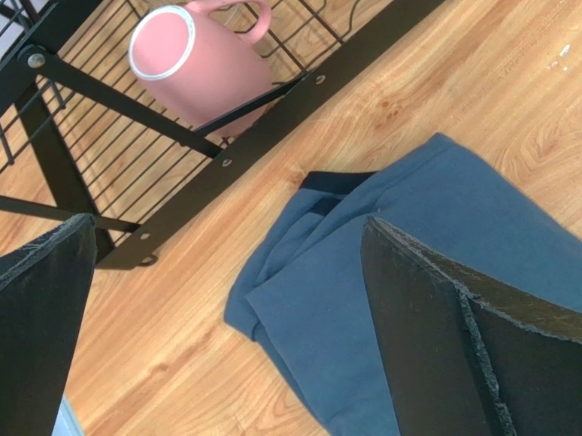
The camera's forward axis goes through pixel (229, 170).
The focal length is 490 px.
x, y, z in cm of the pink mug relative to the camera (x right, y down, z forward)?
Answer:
(-2.3, -7.3, 34.4)
